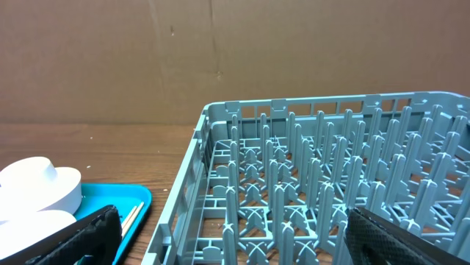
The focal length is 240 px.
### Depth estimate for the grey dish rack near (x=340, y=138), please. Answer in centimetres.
Approximately 35.3 cm

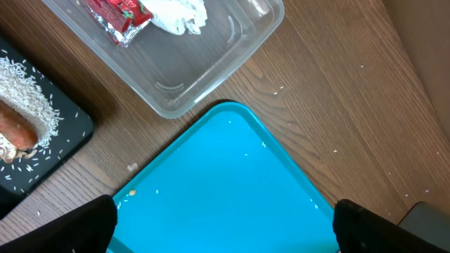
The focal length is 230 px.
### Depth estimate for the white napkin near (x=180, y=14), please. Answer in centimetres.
Approximately 27.7 cm

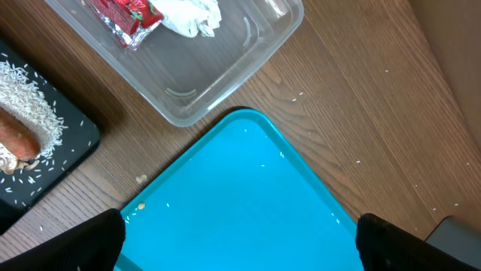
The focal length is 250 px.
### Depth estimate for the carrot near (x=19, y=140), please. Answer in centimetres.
Approximately 27.7 cm

